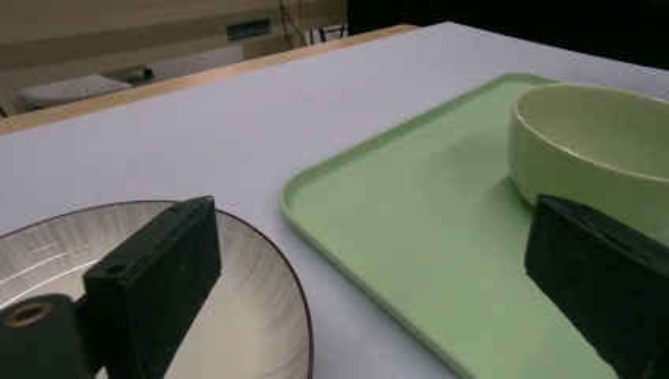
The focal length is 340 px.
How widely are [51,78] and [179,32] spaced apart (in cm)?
43.8

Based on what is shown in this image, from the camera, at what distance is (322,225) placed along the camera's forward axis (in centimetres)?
22.3

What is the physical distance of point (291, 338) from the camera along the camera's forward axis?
148 millimetres

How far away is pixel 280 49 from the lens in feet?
5.313

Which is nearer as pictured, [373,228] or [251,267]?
[251,267]

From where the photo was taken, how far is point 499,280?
192mm

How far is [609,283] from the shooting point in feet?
0.225

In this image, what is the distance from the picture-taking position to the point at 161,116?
33.8 centimetres

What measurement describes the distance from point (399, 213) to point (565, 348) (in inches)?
4.46

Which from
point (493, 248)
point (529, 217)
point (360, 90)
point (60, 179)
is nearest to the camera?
point (493, 248)

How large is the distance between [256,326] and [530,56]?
1.809ft

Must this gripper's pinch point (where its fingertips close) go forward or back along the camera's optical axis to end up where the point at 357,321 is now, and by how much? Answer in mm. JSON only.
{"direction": "forward", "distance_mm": 58}

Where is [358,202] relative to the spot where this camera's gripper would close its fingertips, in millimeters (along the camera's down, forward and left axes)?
(2, 127, -7)

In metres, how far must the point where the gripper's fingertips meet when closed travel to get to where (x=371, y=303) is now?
0.085

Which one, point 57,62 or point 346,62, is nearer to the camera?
point 346,62

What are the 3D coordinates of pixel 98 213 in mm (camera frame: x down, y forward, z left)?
(13, 187, 130)

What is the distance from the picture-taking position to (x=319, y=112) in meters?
0.351

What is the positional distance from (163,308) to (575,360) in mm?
180

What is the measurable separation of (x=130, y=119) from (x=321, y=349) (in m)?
0.296

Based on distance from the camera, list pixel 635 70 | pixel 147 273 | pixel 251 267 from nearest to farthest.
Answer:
pixel 147 273
pixel 251 267
pixel 635 70

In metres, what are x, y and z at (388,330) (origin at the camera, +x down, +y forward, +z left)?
(0.069, 0.168, -0.027)

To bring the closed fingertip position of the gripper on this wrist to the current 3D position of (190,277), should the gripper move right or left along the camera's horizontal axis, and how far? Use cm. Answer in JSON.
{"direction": "left", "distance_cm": 4.3}

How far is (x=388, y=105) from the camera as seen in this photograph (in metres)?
0.370

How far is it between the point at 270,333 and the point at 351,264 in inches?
2.17

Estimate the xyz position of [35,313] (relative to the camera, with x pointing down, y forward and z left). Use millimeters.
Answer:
(20, 56, 49)

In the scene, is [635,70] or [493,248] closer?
[493,248]

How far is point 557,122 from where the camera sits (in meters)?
0.261
